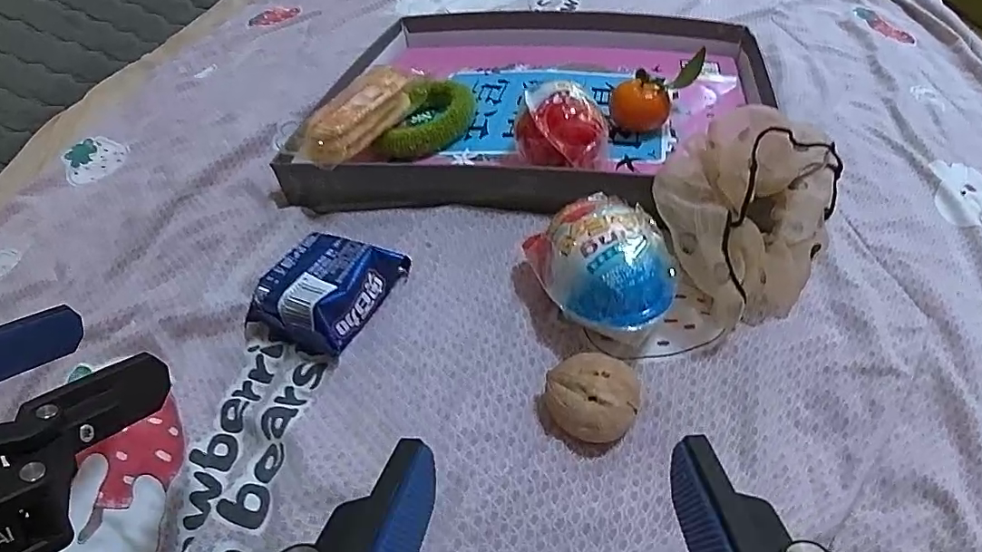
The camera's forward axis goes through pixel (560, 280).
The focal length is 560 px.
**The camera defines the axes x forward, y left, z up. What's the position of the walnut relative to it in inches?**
(7.5, -0.5, -1.2)

